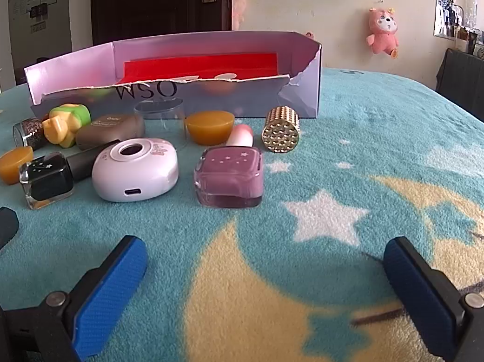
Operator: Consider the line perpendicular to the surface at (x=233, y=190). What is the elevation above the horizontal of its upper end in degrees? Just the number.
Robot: 15
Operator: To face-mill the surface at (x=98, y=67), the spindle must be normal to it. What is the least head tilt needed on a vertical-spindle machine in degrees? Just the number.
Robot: 89
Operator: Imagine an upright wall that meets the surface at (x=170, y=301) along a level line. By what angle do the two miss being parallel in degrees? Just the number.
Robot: 90
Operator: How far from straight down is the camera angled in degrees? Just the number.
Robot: 57
